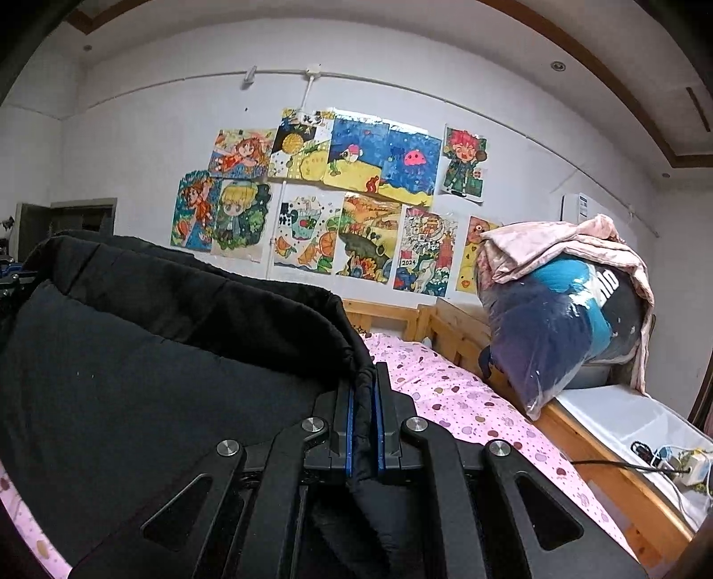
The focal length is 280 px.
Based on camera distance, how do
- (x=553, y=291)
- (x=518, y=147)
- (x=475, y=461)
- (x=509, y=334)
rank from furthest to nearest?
1. (x=518, y=147)
2. (x=509, y=334)
3. (x=553, y=291)
4. (x=475, y=461)

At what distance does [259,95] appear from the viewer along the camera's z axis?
98.5 centimetres

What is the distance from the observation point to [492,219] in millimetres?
1205

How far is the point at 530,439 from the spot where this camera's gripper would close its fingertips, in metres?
0.38

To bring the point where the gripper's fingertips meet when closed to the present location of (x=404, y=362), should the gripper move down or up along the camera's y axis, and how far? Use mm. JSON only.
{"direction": "down", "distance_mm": 100}

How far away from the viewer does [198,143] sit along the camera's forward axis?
1.01m

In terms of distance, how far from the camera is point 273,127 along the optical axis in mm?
1035

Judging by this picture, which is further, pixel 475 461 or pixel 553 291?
pixel 553 291

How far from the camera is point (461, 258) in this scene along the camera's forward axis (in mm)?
1235

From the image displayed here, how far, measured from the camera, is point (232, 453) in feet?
0.21

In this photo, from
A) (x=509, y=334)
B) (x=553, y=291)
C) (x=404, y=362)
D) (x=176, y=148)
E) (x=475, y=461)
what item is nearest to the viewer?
(x=475, y=461)

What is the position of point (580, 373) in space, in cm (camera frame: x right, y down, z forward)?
(54.3, 17.8, 49.3)

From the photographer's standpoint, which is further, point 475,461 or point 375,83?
point 375,83

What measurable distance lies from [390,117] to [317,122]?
33.6 centimetres

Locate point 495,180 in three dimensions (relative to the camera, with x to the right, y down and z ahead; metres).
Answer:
(0.687, -0.606, 1.163)

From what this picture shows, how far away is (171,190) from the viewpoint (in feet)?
3.44

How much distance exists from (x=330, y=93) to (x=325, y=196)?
1.758 ft

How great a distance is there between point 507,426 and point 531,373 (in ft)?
0.42

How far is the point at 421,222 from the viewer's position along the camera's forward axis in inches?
46.68

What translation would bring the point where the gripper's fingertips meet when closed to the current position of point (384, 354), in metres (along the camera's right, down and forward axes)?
(0.058, 0.087, 0.500)

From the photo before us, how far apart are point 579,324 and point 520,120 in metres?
1.35

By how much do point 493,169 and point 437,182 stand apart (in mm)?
332

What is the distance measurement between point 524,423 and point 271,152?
1307 mm

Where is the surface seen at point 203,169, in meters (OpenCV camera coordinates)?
(-0.737, -0.624, 1.047)

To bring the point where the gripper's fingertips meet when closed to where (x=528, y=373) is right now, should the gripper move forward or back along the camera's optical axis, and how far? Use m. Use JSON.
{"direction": "forward", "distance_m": 0.313}

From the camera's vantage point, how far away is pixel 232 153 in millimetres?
1045

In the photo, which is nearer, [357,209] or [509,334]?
[509,334]
